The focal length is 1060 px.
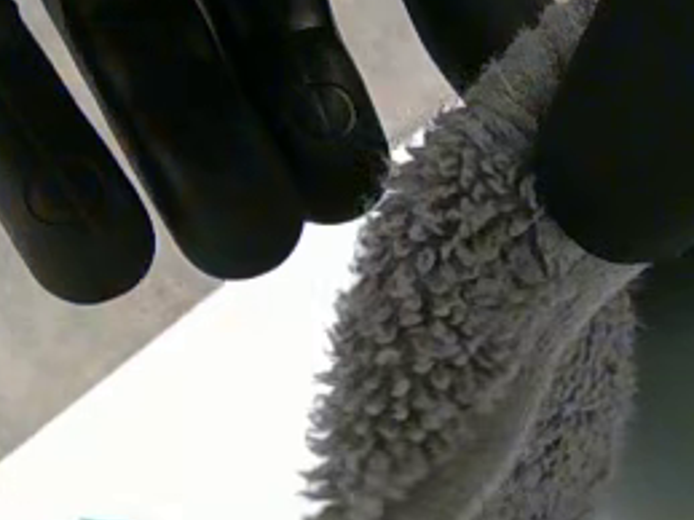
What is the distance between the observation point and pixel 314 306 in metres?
0.480

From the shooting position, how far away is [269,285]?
1.774 ft

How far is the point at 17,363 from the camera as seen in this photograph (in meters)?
0.585

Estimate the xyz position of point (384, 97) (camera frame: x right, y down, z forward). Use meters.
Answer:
(0.021, -0.091, 0.595)

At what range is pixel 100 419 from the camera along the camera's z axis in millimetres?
546

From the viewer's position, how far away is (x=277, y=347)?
0.470 metres

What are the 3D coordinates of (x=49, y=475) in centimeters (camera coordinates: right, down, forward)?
(-15.2, 11.0, 53.4)

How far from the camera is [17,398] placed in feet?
1.935

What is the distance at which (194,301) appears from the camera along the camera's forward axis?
595mm

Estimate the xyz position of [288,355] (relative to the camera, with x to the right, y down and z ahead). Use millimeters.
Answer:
(-25, 41, 456)

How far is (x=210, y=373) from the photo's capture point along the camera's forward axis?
0.496m

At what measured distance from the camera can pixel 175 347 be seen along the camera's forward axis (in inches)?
21.98
